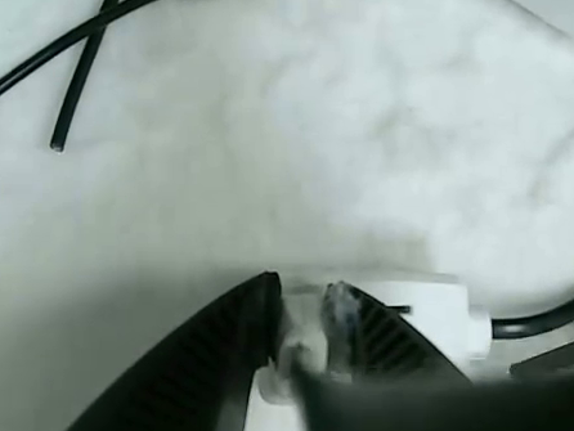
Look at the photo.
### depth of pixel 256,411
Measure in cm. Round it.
14cm

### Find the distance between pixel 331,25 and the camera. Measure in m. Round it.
0.16m

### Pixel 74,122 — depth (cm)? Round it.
15cm

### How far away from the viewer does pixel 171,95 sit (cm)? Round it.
15cm

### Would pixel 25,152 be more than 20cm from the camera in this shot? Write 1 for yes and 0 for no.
0

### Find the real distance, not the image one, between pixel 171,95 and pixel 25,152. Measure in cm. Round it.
4cm

